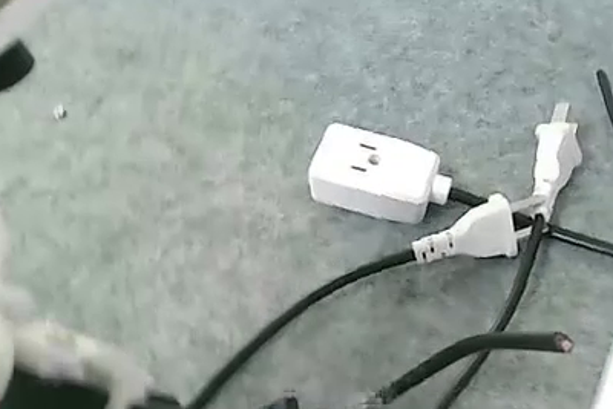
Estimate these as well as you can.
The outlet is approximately three centimetres in width.
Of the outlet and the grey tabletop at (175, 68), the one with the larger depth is the grey tabletop.
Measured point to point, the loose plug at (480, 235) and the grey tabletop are twenty centimetres apart.
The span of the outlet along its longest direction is five centimetres.
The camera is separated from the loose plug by twenty-six centimetres.
